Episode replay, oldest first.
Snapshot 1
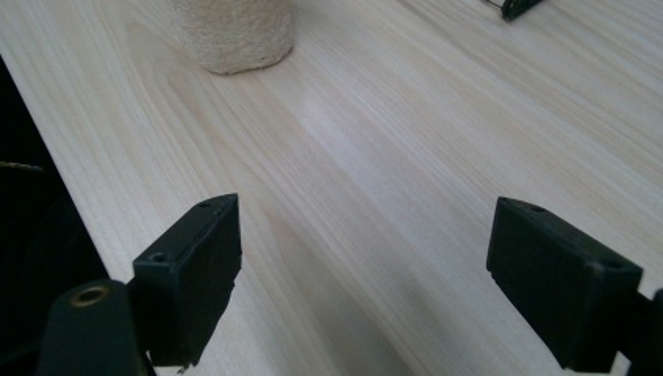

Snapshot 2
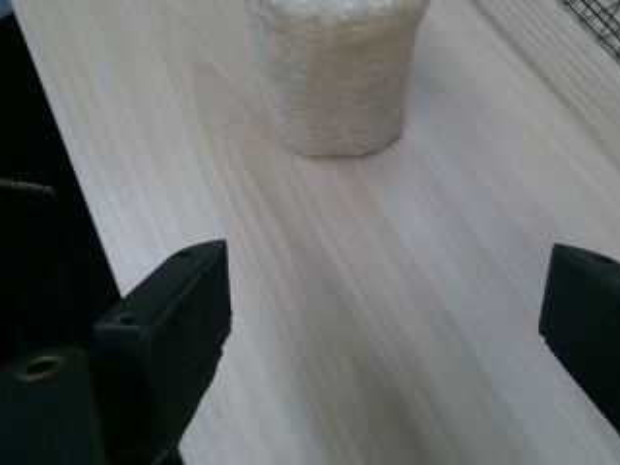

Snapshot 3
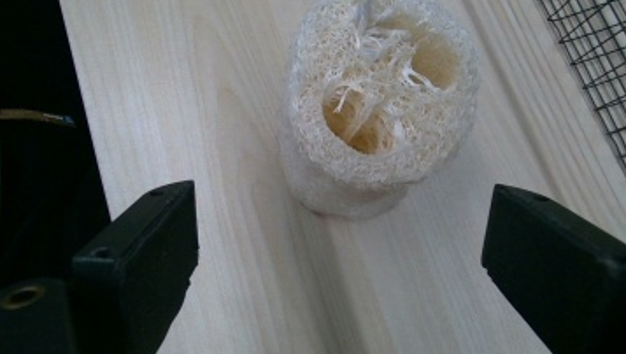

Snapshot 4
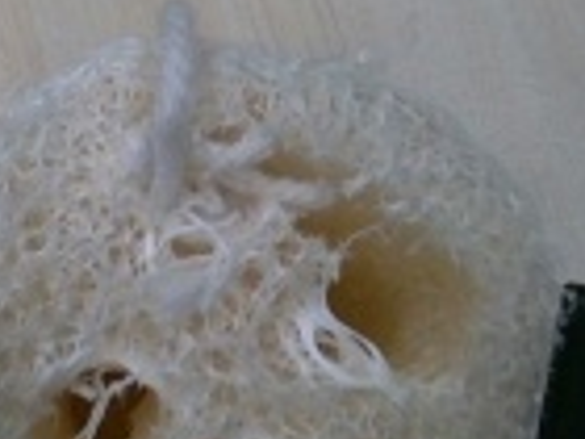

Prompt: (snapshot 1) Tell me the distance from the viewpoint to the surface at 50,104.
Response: Around 18.0 cm

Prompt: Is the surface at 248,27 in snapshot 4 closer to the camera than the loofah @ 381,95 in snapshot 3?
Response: Nope

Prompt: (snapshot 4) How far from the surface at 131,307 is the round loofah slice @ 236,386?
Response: Around 1.2 cm

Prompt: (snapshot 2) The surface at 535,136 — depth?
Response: Around 17.8 cm

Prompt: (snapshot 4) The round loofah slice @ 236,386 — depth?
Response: Around 8.4 cm

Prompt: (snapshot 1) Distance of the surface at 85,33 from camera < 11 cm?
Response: Nope

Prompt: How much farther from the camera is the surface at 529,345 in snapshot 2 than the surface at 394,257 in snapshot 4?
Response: 6.1 cm

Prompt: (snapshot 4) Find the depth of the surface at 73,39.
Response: Around 16.3 cm

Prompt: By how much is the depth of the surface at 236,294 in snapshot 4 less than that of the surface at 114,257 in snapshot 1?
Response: 6.1 cm

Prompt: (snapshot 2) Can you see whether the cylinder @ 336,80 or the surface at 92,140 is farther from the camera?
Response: The surface at 92,140

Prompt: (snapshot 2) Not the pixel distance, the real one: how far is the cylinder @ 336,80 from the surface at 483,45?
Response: Around 10.2 cm

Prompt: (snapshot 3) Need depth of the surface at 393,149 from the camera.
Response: Around 11.2 cm

